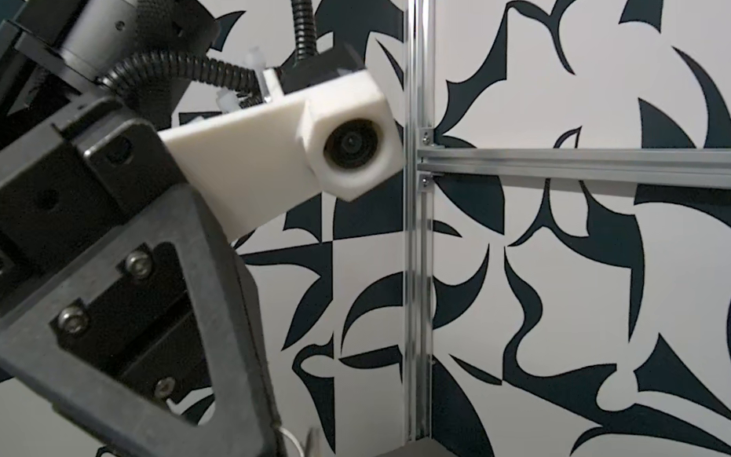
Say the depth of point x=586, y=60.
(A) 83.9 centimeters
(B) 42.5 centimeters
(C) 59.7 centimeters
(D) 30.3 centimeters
C
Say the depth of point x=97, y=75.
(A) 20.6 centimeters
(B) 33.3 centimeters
A
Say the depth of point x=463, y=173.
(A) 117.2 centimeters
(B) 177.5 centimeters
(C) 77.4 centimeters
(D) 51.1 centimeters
C
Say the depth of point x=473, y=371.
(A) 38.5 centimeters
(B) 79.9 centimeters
B
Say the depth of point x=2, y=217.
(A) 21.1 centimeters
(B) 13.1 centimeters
B
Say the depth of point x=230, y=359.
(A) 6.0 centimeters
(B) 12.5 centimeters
B
